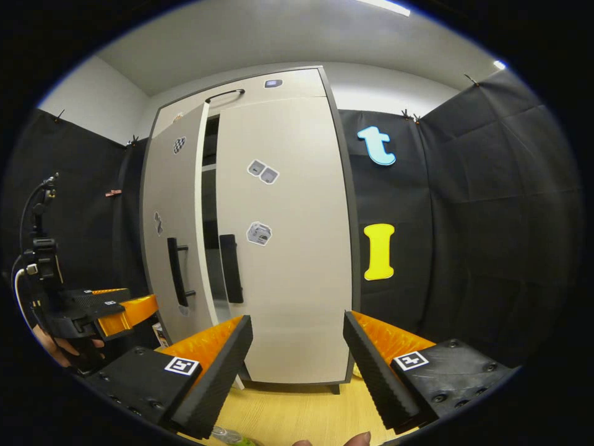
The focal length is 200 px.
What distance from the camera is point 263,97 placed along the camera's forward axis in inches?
15.90

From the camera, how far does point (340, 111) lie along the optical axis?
1031 millimetres

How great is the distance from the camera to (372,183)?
0.985 meters

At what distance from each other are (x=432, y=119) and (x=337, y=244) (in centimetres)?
119.1

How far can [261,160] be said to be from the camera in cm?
36.9

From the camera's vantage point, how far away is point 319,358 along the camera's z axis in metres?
0.350

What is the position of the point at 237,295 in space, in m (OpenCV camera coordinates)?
(-0.109, 0.152, 0.331)

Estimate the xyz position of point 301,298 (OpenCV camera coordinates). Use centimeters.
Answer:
(0.8, 16.3, 35.4)

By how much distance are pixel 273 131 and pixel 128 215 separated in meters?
1.022

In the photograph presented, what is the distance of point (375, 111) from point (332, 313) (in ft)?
4.457

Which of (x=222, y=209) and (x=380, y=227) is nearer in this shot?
(x=222, y=209)

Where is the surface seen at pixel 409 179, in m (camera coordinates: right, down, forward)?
(0.646, -0.286, 0.980)

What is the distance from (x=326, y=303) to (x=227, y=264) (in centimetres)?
20.5

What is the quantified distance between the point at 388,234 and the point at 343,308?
2.428 feet

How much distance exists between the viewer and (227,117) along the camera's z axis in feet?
1.241

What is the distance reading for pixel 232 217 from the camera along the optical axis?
361 millimetres

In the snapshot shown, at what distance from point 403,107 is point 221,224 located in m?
1.516

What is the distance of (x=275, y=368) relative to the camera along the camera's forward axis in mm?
350

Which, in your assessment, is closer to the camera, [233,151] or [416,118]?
[233,151]

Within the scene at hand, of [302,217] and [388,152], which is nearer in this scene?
[302,217]

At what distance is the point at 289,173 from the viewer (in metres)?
0.367
